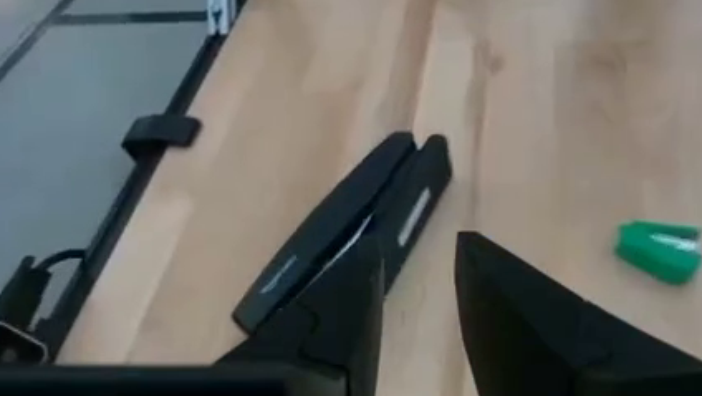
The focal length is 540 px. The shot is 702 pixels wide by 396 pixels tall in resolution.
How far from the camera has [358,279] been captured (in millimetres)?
82

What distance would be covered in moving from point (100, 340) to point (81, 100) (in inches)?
69.81

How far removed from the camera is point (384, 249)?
29.1 centimetres

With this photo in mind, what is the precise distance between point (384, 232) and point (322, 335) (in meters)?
0.226

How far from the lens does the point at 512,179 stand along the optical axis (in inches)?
12.99

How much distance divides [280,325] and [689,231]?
0.275m

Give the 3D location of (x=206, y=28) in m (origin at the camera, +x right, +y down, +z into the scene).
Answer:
(-0.134, -0.157, 0.491)

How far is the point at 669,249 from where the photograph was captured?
26.8 cm

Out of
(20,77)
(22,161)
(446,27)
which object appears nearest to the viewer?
(446,27)

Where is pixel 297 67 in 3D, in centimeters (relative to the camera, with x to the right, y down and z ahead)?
(-4.4, -10.7, 43.3)

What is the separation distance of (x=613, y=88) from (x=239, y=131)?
268 mm

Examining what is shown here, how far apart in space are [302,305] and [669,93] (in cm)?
35.9

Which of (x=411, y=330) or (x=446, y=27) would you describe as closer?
(x=411, y=330)

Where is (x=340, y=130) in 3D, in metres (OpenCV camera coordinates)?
(-0.007, -0.049, 0.382)

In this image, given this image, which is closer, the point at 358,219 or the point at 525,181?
the point at 358,219

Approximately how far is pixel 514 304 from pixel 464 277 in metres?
0.023

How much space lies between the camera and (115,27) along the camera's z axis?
2.103 m

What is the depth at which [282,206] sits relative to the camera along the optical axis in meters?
0.353

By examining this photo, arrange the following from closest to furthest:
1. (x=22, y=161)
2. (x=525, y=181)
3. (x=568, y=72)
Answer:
(x=525, y=181) < (x=568, y=72) < (x=22, y=161)

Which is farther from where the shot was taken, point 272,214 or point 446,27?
point 446,27

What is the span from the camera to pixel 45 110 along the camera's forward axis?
1.859 meters

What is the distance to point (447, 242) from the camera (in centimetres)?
31.4

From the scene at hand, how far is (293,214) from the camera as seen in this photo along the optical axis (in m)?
0.347
